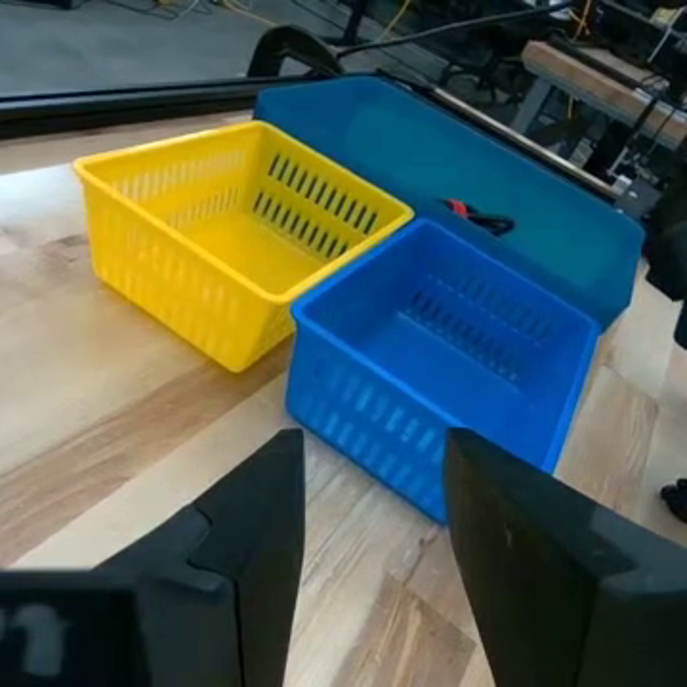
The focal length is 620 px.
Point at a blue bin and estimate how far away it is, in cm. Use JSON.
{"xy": [441, 346], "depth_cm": 35.7}
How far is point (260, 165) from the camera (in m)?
0.38
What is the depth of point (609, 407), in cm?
38.1
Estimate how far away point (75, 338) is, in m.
0.26
